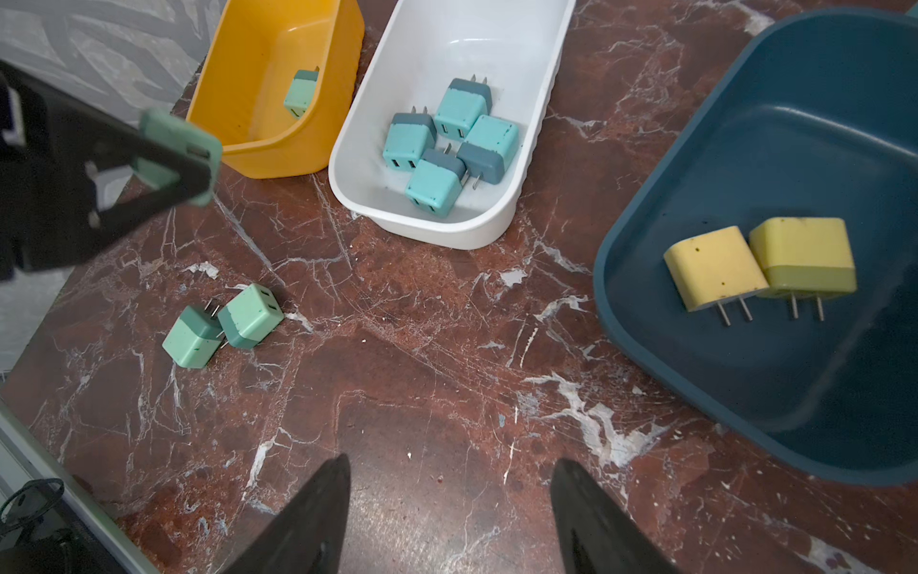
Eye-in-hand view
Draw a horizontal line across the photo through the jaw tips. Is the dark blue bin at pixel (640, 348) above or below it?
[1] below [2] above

2

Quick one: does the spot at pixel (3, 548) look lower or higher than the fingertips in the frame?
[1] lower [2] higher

1

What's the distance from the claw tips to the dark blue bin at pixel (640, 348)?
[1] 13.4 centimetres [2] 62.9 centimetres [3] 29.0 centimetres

1

